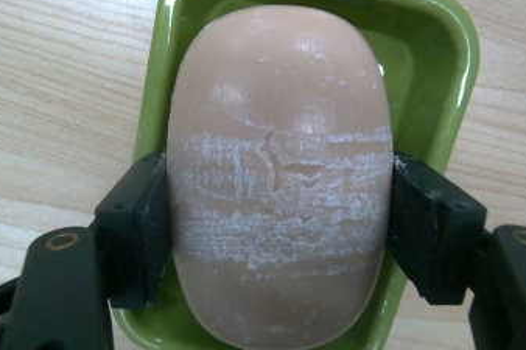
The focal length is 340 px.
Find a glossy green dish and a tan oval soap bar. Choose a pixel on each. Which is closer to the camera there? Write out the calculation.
Glossy green dish: at (413, 24), depth: about 10.3 cm
Tan oval soap bar: at (280, 136), depth: about 7.1 cm
Compare the depths: 7.1 < 10.3
Answer: tan oval soap bar
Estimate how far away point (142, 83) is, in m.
0.129
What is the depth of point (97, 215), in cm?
6.6
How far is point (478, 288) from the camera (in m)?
0.068
